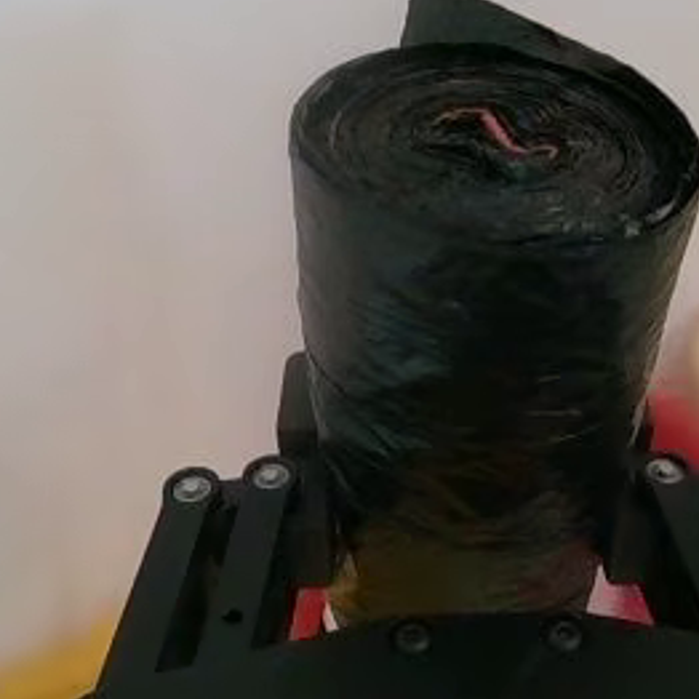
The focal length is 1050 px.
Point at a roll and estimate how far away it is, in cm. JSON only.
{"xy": [500, 185], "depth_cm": 12.6}
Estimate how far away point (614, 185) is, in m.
0.128
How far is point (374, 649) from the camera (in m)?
0.115
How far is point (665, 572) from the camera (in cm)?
14.9
